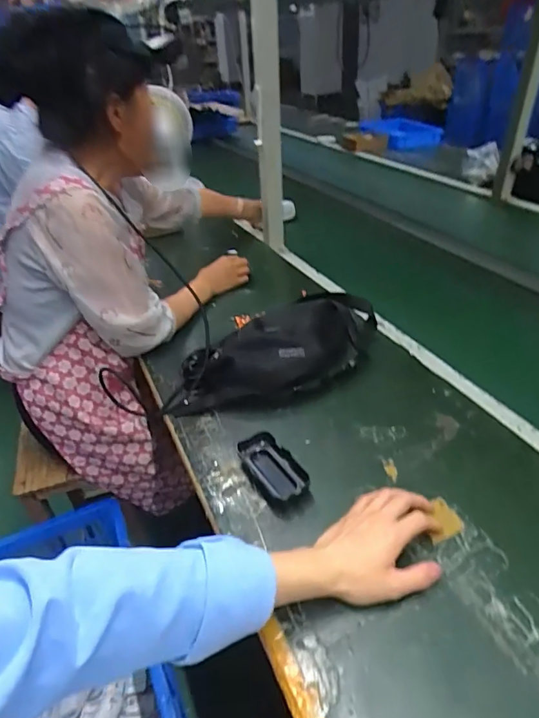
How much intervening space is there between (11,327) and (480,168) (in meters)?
1.474

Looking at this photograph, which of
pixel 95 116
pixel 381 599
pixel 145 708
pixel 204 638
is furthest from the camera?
pixel 145 708

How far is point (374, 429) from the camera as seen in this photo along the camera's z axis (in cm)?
65.0

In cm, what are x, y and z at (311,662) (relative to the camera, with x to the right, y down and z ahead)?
(3.8, 27.7, 43.1)

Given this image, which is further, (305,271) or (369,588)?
(305,271)

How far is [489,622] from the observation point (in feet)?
1.461

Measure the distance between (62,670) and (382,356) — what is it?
0.589 m

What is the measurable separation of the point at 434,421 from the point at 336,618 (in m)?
0.299

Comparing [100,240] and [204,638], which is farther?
[100,240]

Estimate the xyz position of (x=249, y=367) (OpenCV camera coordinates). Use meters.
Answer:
(-0.030, 0.012, 0.722)

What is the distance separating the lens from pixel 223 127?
2.058 meters

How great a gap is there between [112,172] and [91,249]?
8.89 inches

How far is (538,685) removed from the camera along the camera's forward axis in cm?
40.3

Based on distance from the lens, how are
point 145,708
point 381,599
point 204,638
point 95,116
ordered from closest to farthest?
point 204,638 < point 381,599 < point 95,116 < point 145,708

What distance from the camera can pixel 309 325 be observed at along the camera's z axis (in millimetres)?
775

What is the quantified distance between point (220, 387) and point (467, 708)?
1.558 ft

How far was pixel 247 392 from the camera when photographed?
70.4 cm

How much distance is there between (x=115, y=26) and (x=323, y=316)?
0.509 metres

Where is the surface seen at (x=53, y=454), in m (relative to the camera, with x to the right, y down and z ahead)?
(-0.408, 0.180, 0.892)

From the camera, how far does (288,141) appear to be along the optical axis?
179.8 cm

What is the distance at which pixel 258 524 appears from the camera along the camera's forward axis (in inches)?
21.58

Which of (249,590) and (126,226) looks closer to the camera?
(249,590)

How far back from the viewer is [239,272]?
0.983 m
